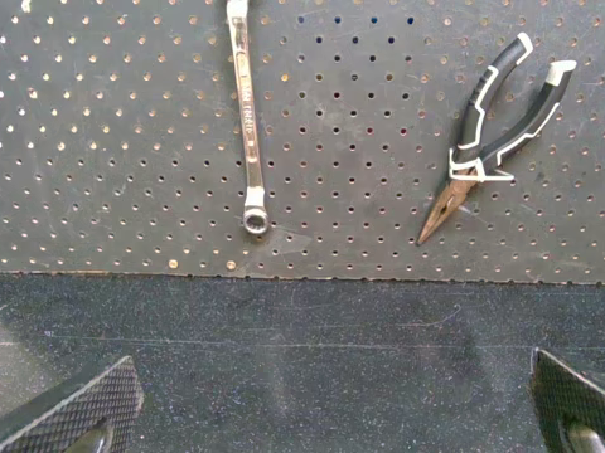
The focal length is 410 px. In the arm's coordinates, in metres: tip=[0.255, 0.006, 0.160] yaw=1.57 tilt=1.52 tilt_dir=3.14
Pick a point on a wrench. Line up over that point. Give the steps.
Wrench: at (256, 220)
Spot straight below the gripper: below the picture
Error right in the picture: about -0.071 m
Error up in the picture: about 0.233 m
Picture right, in the arm's axes = (cos(yaw), sin(yaw)) = (cos(1.57), sin(1.57)) = (0.001, 1.000)
Picture up, in the arm's axes = (-sin(yaw), cos(yaw)) = (-1.000, 0.001)
Move = error right * picture right + error up * picture up = -0.071 * (0.001, 1.000) + 0.233 * (-1.000, 0.001) = (-0.233, -0.071) m
Goal = tip + move = (0.255, 0.006) + (-0.233, -0.071) = (0.022, -0.065) m
Distance to move = sqrt((-0.233)^2 + (-0.071)^2) = 0.244 m
Lined up before the move (within 0.02 m)? 0.244 >= 0.02, so no
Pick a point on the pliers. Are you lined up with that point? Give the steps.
Pliers: at (475, 161)
Spot straight below the gripper: below the picture
Error right in the picture: about 0.099 m
Error up in the picture: about 0.228 m
Picture right, in the arm's axes = (cos(yaw), sin(yaw)) = (cos(1.57), sin(1.57)) = (0.001, 1.000)
Picture up, in the arm's axes = (-sin(yaw), cos(yaw)) = (-1.000, 0.001)
Move = error right * picture right + error up * picture up = 0.099 * (0.001, 1.000) + 0.228 * (-1.000, 0.001) = (-0.228, 0.099) m
Goal = tip + move = (0.255, 0.006) + (-0.228, 0.099) = (0.027, 0.105) m
Distance to move = sqrt((-0.228)^2 + 0.099^2) = 0.249 m
Lined up (within 0.02 m)? 0.249 >= 0.02, so no
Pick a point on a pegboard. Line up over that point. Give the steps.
Pegboard: at (88, 171)
Spot straight below the gripper: below the picture
Error right in the picture: about -0.210 m
Error up in the picture: about 0.236 m
Picture right, in the arm's axes = (cos(yaw), sin(yaw)) = (cos(1.57), sin(1.57)) = (0.001, 1.000)
Picture up, in the arm's axes = (-sin(yaw), cos(yaw)) = (-1.000, 0.001)
Move = error right * picture right + error up * picture up = -0.210 * (0.001, 1.000) + 0.236 * (-1.000, 0.001) = (-0.236, -0.210) m
Goal = tip + move = (0.255, 0.006) + (-0.236, -0.210) = (0.019, -0.204) m
Distance to move = sqrt((-0.236)^2 + (-0.210)^2) = 0.316 m
Lined up before the move (within 0.02 m)? 0.316 >= 0.02, so no
